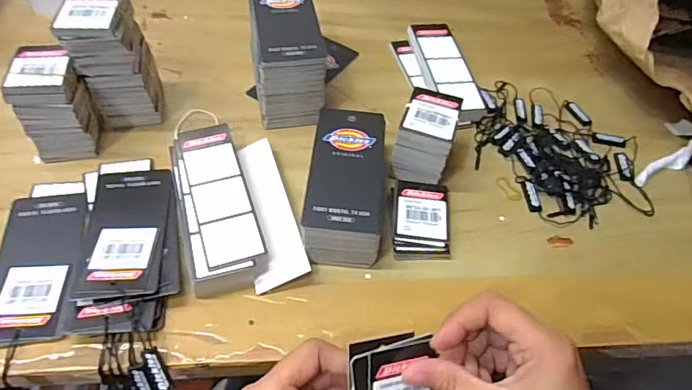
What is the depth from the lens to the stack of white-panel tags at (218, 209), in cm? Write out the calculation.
Opposite edges: (199, 128), (233, 289)
Physical size across the view ≈ 11.5 cm
Size in the image = √((233 − 199)² + (289 − 128)²) = 165 px
Focal length ≈ 500 px
Distance = focal length × physical size / size in the image = 500 × 11.5 / 165 = 34.8 cm
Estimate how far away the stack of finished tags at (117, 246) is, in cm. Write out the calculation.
Opposite edges: (142, 159), (120, 332)
Physical size across the view ≈ 11.6 cm
Size in the image = √((142 − 120)² + (332 − 159)²) = 174 px
Distance = focal length × physical size / size in the image = 500 × 11.6 / 174 = 33.3 cm
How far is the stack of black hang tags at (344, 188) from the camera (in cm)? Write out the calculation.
Opposite edges: (353, 111), (339, 266)
Physical size across the view ≈ 11.2 cm
Size in the image = √((353 − 339)² + (266 − 111)²) = 156 px
Distance = focal length × physical size / size in the image = 500 × 11.2 / 156 = 35.9 cm
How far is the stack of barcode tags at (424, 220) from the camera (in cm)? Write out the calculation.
Opposite edges: (418, 182), (418, 259)
Physical size across the view ≈ 5.5 cm
Size in the image = 259 − 182 = 77 px
Distance = focal length × physical size / size in the image = 500 × 5.5 / 77 = 35.7 cm
